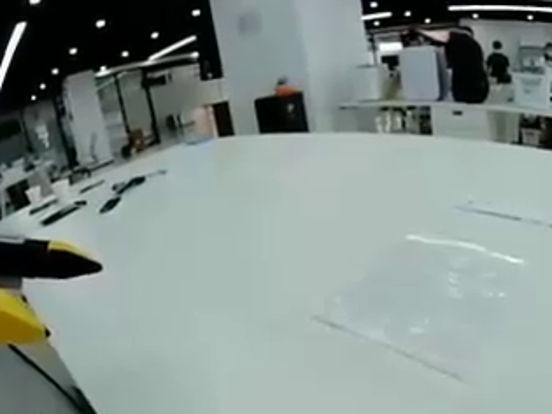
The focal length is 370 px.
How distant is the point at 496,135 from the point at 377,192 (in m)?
2.520

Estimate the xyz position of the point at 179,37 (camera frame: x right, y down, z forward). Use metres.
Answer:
(-1.670, -3.010, 5.871)

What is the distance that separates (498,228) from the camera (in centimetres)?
47.3

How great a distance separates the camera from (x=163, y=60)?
6.149 metres

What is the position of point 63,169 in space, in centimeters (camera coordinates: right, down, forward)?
(-370.2, -77.8, 573.6)

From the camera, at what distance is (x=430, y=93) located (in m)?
2.608

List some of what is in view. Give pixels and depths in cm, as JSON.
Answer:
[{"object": "strip", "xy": [535, 221], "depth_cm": 47.5}]

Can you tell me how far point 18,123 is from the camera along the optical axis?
17.137 feet

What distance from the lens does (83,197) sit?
3.912ft

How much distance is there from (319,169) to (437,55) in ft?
7.337

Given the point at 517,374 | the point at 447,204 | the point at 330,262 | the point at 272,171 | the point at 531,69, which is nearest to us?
the point at 517,374

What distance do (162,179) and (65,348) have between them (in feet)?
2.726

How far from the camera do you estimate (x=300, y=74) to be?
3038mm

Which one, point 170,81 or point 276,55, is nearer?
point 276,55

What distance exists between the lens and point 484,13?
5.453 meters

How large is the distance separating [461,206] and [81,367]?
23.69 inches

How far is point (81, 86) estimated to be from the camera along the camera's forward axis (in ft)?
18.495

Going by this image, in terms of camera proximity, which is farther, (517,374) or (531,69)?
(531,69)
